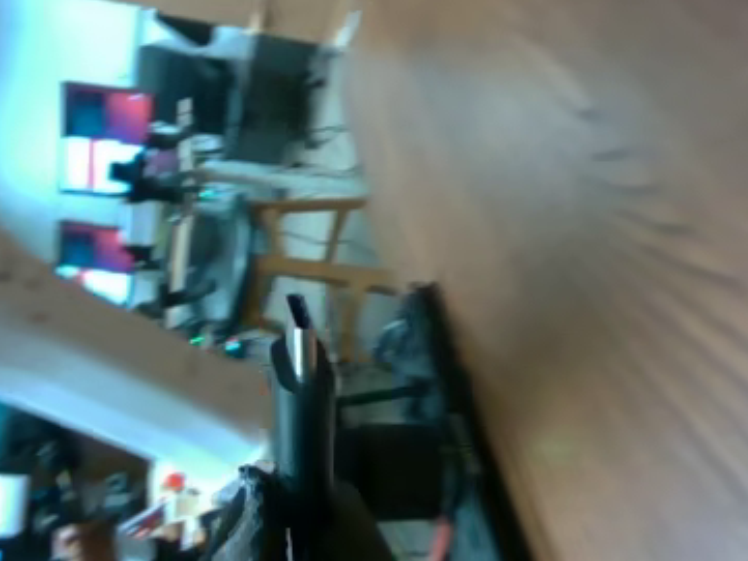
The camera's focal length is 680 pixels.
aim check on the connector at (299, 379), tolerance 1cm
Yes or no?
No
